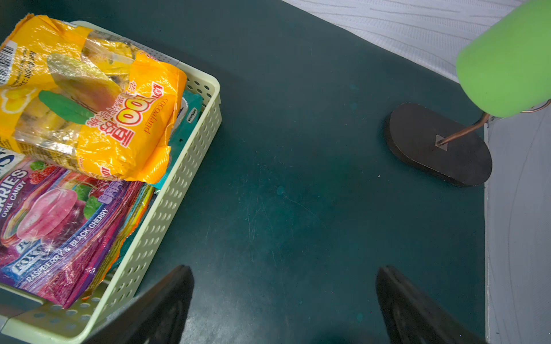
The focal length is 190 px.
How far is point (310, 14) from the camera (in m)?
0.457
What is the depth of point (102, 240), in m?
0.216
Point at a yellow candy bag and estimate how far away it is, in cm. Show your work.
Pixel: (90, 97)
Edge pixels: (66, 167), (104, 33)
Size in pixels = sqrt((104 - 66)^2 + (167 - 33)^2) = 139 px
Actual size: about 14.7 cm
Distance = focal length * actual size / size in pixels = 190 * 14.7 / 139 = 20.1 cm
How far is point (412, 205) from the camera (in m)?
0.359
